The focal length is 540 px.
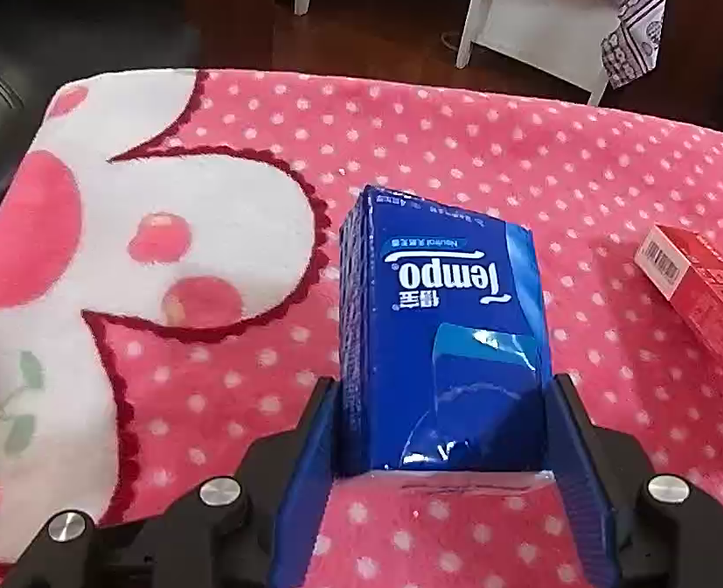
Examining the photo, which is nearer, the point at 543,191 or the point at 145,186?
the point at 145,186

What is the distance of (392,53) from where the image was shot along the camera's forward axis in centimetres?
132.5

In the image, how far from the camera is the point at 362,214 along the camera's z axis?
133 mm

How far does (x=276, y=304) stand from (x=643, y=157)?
0.24 meters

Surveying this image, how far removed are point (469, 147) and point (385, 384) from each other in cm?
21.5

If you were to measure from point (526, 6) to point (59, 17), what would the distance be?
39.15 inches

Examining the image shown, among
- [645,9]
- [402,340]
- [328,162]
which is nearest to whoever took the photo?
[402,340]

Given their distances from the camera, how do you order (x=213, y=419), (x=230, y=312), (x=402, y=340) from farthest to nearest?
(x=230, y=312)
(x=213, y=419)
(x=402, y=340)

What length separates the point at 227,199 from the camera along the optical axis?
0.836 ft

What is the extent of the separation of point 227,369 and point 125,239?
0.08 m

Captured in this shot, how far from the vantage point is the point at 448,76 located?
1272 mm

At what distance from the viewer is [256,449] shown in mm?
99

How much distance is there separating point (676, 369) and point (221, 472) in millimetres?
201

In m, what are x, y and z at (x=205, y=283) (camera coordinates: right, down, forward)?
(-0.068, -0.004, 0.226)

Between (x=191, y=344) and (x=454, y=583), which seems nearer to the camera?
(x=454, y=583)

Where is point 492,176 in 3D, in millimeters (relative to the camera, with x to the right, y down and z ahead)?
(71, -64, 283)

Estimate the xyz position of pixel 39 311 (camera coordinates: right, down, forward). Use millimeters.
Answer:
(-142, 10, 206)

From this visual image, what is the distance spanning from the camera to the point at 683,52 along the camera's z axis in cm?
84.9

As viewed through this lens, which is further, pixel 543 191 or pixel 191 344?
pixel 543 191

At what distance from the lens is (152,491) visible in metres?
0.17

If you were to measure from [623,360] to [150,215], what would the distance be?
0.753 ft

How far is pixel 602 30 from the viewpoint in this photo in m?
1.00

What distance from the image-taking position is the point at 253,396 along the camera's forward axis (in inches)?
7.82
